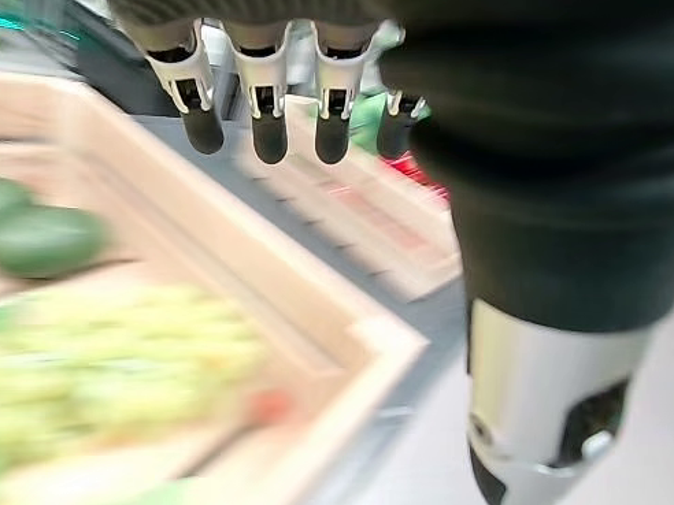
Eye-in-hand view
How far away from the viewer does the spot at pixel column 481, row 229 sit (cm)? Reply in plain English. It's roughly 7.5 cm from the lens.
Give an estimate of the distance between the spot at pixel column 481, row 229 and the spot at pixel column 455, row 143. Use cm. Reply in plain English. About 1.5 cm apart.
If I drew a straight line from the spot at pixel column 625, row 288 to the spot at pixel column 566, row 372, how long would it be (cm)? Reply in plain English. I'd say 1.7 cm.
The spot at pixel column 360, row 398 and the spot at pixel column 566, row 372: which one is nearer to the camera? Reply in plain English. The spot at pixel column 566, row 372, by the look of it.
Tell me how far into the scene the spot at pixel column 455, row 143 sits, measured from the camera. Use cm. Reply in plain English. 7.3 cm or so.
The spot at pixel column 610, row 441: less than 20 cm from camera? Yes
